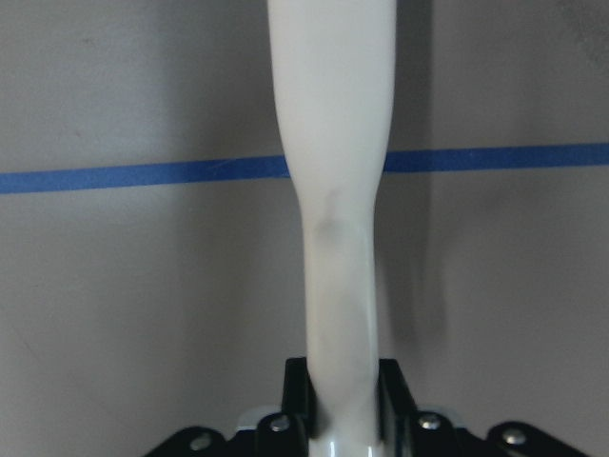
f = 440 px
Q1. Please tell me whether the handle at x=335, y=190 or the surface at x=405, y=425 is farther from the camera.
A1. The handle at x=335, y=190.

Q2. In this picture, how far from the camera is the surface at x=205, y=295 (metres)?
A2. About 0.226 meters.

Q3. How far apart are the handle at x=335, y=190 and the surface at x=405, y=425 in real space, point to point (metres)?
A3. About 0.070 meters.

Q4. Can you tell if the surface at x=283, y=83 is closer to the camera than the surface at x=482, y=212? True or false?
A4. True.

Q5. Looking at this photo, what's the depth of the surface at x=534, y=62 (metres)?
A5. About 0.184 meters.

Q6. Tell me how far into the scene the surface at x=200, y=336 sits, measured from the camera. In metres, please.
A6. About 0.234 meters.

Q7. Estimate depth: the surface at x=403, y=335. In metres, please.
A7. About 0.228 meters.

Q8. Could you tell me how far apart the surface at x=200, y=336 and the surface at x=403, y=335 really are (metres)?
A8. About 0.107 meters.

